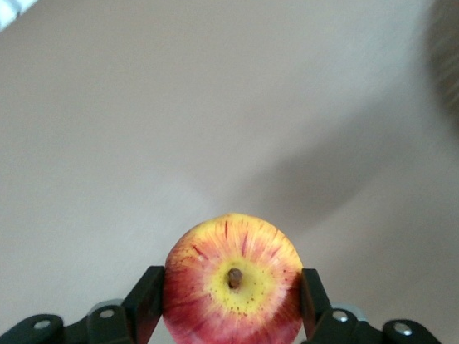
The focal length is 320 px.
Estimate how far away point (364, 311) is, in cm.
32.8
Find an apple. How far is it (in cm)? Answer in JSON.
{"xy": [231, 314], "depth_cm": 13.5}
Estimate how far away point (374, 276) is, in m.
0.327
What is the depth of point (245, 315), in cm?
13.6
